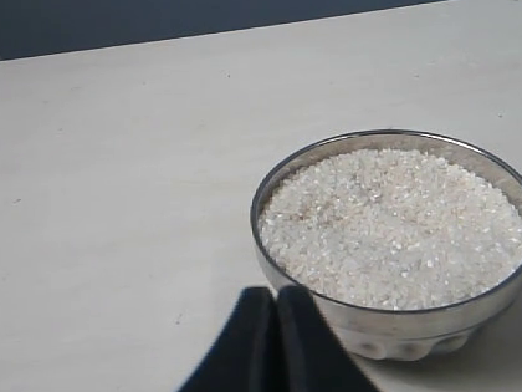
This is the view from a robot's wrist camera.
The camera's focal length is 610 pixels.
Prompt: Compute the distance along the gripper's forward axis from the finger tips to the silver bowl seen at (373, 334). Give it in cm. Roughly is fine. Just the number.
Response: 12

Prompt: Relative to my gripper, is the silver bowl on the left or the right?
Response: right

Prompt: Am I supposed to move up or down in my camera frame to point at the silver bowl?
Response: down

